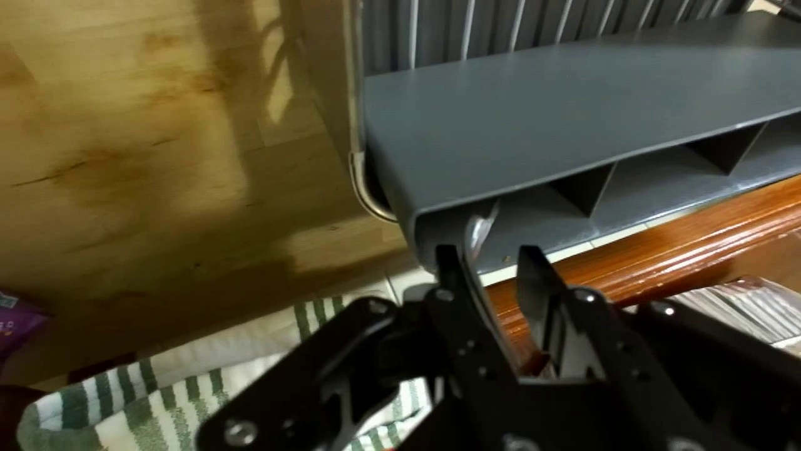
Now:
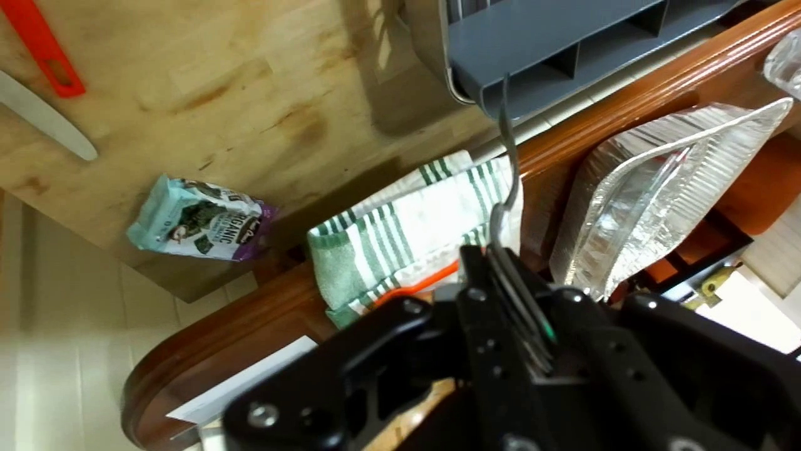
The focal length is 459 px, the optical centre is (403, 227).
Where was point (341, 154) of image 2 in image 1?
[189, 241]
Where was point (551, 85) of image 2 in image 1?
[551, 221]
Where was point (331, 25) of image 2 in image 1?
[174, 26]
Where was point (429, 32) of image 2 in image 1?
[330, 72]
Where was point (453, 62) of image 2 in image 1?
[371, 144]
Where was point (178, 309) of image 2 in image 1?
out of view
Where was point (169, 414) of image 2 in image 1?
out of view
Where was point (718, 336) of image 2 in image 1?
on the gripper
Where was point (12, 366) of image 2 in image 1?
out of view
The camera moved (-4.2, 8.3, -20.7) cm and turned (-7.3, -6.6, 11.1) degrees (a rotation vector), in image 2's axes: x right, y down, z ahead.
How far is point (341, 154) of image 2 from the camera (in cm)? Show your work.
Same point in image 1: (189, 241)
Lens distortion: small
Corrected for the turn = (189, 241) rotated by (7.3, 6.6, -11.1) degrees = (251, 218)
Shift in x = 251 - 341 = -90 px
Pixels from centre = 251 - 403 = -152 px
Depth = (focal length × move right - pixels from centre × move ahead) / shift = (459 × (-4.2) - (-152) × (-20.7)) / (-90) = (-1927.8 - 3146.4) / (-90) = -5074.2 / (-90) = 56.4 cm
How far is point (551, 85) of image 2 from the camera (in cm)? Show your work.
Same point in image 1: (551, 221)
Lens distortion: small
Corrected for the turn = (551, 221) rotated by (7.3, 6.6, -11.1) degrees = (604, 125)
Shift in x = 604 - 551 = 53 px
Pixels from centre = 604 - 403 = 201 px
Depth = (focal length × move right - pixels from centre × move ahead) / shift = (459 × (-4.2) - 201 × (-20.7)) / 53 = (-1927.8 - (-4160.7)) / 53 = 2232.9 / 53 = 42.1 cm
